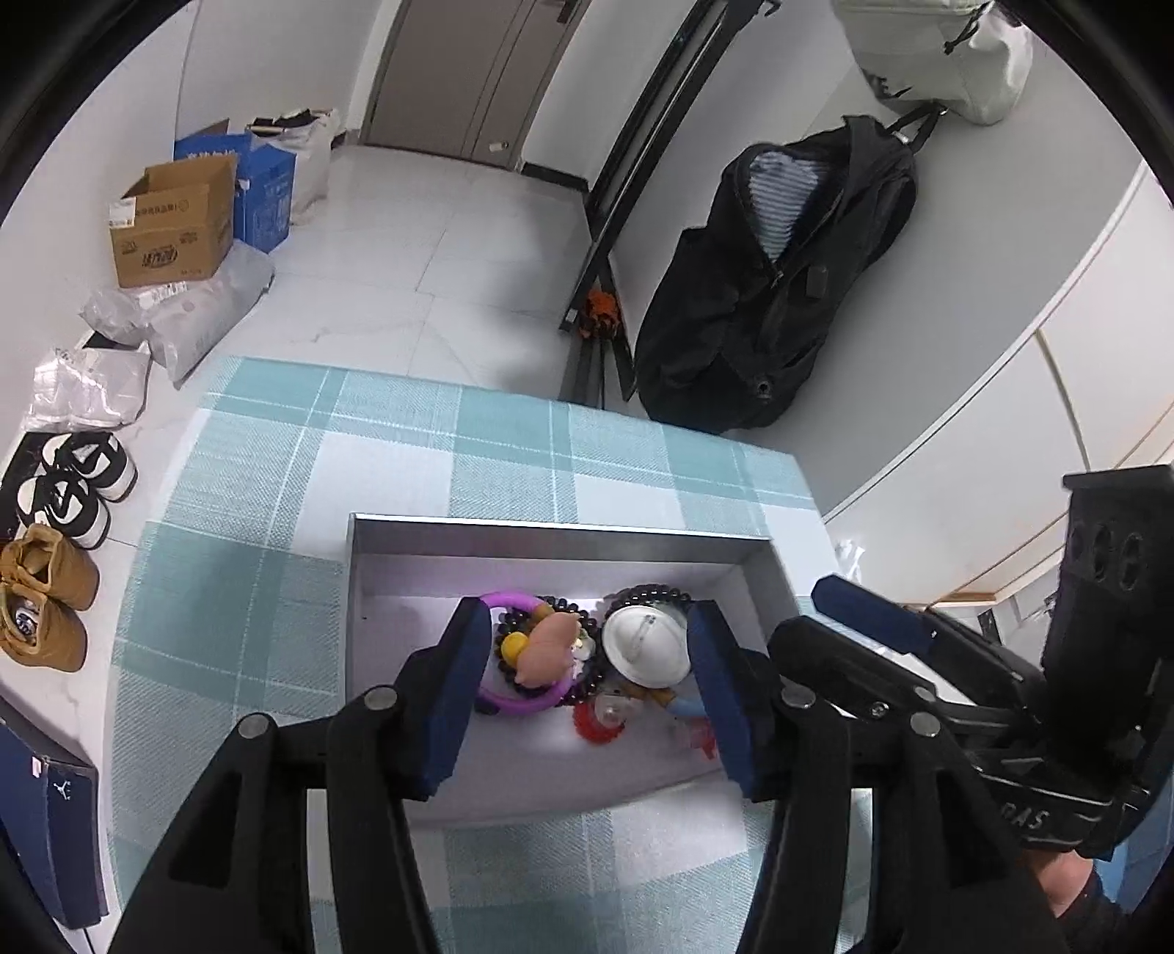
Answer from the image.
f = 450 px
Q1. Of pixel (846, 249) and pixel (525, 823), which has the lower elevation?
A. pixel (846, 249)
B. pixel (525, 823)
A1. B.

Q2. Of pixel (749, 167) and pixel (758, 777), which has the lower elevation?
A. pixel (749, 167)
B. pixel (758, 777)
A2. B.

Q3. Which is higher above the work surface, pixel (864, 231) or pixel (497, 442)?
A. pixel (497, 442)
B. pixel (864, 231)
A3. B.

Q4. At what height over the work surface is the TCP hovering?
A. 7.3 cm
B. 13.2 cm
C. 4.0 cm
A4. A.

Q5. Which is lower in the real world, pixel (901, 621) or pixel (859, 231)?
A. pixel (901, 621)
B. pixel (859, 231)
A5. A.

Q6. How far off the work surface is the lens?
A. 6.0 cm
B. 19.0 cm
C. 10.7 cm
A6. B.

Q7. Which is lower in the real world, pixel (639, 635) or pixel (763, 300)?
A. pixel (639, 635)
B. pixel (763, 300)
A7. A.

